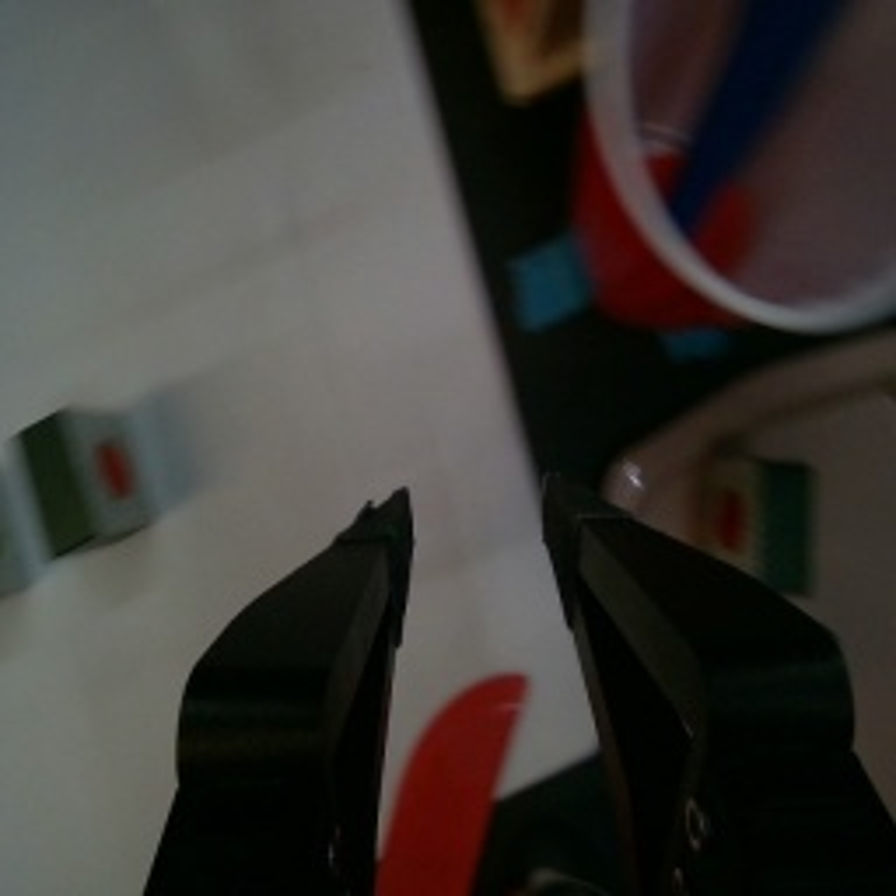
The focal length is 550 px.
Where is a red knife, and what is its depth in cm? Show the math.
Location: (456, 754)
Edges: (404, 770), (491, 795)
Apparent span = √((491 - 404)² + (795 - 770)²) = 91 px
Physical span ≈ 3.7 cm
Distance = focal length · physical span / apparent span = 550 · 3.7 / 91 = 22.4 cm
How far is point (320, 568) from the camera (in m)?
0.10
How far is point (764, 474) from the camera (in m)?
0.20
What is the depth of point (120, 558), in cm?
22.6
